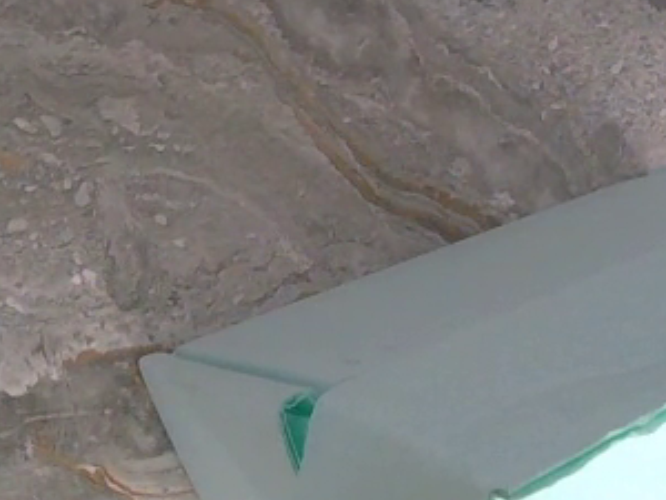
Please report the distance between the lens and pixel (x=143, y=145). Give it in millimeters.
206 mm
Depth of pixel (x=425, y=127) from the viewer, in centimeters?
23.3 cm
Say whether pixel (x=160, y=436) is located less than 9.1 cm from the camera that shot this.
No
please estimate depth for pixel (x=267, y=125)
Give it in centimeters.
21.7 cm
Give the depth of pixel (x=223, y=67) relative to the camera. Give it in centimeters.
21.4 cm
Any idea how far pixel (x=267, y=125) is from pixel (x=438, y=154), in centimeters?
4.7 cm
